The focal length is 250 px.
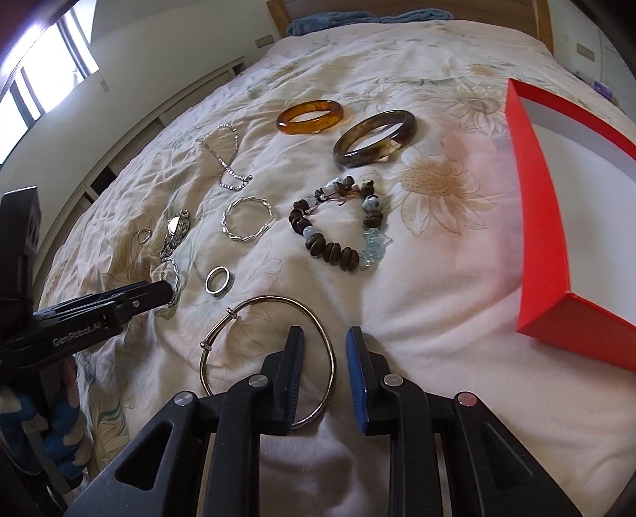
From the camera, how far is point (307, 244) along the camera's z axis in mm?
133

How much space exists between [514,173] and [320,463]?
20.2 cm

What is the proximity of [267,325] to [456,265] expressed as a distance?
96mm

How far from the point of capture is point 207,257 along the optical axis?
16.2cm

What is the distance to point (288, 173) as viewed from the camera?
0.609ft

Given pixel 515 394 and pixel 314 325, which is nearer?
pixel 515 394

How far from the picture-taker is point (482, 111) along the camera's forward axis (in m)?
0.163

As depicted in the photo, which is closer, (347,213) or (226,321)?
(226,321)

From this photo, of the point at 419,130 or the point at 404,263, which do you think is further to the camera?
the point at 419,130

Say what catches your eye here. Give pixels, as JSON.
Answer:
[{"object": "thin silver bangle", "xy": [274, 306]}, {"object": "red box", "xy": [532, 215]}, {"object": "ring", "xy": [218, 280]}]

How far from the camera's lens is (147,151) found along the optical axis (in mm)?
547

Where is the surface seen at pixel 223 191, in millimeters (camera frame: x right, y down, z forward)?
(-95, -74, 209)

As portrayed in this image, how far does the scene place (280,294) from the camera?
4.82 inches

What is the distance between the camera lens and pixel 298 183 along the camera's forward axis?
0.590 ft

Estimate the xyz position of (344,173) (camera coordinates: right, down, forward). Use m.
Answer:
(0.015, -0.072, 0.171)

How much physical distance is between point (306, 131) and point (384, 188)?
0.425 feet

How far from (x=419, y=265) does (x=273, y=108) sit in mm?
275

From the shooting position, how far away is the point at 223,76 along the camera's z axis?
1.347 meters
